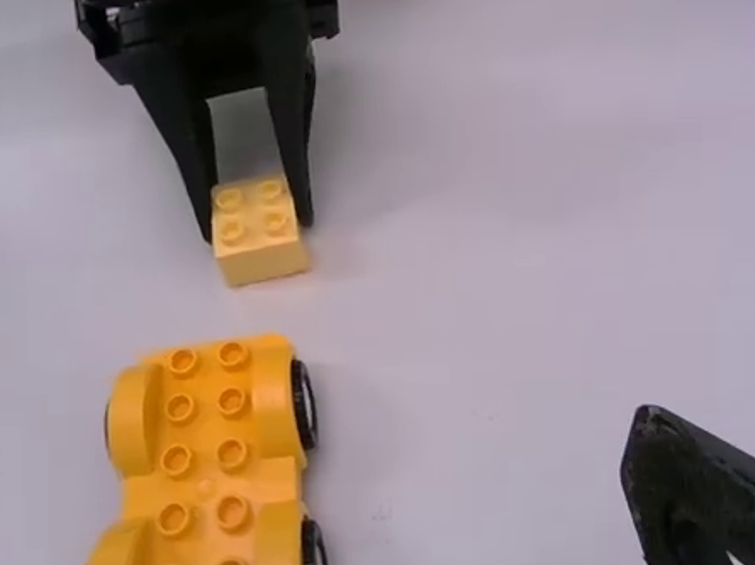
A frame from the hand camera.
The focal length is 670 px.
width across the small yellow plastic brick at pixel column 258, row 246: 1.3 inches
